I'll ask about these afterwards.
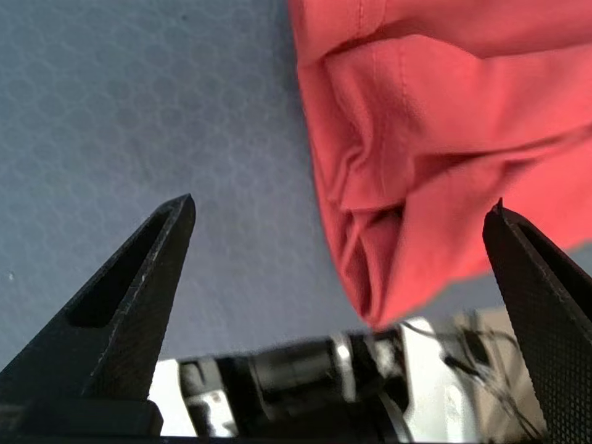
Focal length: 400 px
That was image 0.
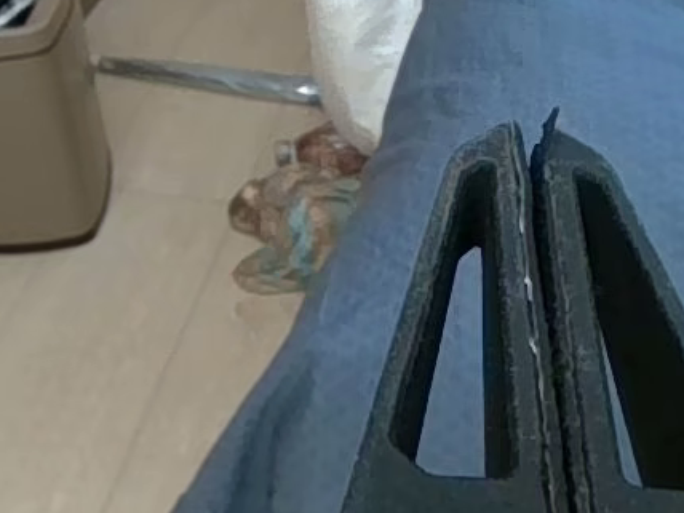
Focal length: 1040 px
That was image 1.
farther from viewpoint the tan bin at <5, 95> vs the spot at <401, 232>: The tan bin at <5, 95>.
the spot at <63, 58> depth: 1.05 m.
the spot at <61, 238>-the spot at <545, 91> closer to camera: The spot at <545, 91>.
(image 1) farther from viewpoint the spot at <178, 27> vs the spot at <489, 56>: The spot at <178, 27>.
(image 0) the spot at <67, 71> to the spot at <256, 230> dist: 0.09 m.
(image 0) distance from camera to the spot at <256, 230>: 0.17 m.
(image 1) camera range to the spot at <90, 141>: 1.14 m.
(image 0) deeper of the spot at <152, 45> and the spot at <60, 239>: The spot at <60, 239>.
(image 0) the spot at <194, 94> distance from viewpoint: 0.15 m.
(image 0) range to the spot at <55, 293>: 0.16 m.
